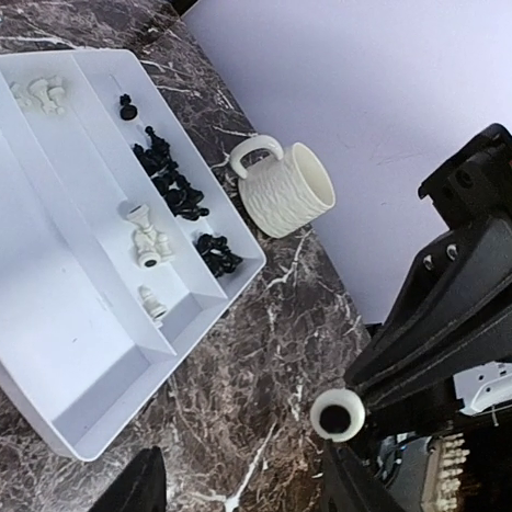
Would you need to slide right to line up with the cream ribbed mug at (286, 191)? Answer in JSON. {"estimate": true}
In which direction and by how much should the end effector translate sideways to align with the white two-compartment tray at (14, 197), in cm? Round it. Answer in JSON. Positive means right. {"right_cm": -16}
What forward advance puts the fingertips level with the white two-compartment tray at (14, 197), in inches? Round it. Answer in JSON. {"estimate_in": 7}
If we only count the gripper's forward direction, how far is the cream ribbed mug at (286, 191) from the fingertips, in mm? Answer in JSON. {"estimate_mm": 356}
